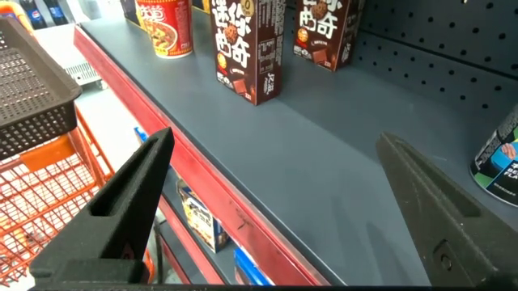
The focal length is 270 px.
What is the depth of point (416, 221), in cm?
9.4
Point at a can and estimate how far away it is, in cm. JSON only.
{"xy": [166, 14], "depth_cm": 41.1}
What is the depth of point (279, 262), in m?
0.232
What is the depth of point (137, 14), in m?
0.534
